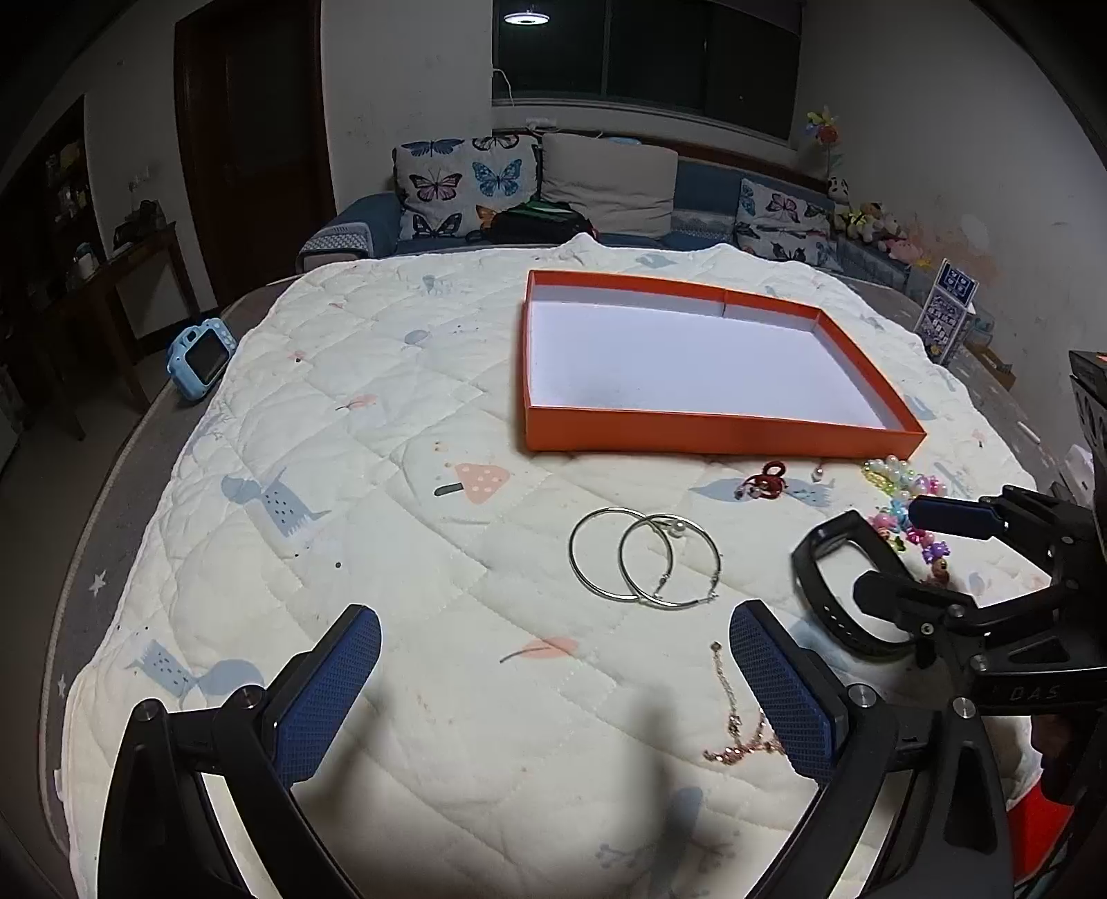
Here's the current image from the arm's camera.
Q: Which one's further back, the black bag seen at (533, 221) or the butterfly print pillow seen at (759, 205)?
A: the butterfly print pillow
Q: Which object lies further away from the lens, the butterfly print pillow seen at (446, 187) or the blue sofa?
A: the blue sofa
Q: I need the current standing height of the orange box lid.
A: 0.031 m
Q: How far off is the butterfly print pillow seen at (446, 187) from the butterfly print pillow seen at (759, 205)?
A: 1.466 m
